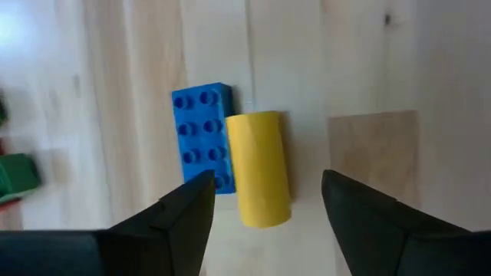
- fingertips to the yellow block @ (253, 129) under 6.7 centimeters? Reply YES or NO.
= YES.
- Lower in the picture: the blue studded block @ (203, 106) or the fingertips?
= The fingertips.
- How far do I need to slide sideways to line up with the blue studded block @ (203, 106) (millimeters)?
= 35 left
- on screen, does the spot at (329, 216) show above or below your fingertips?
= Below.
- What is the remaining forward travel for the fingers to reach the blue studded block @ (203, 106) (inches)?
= 1.6
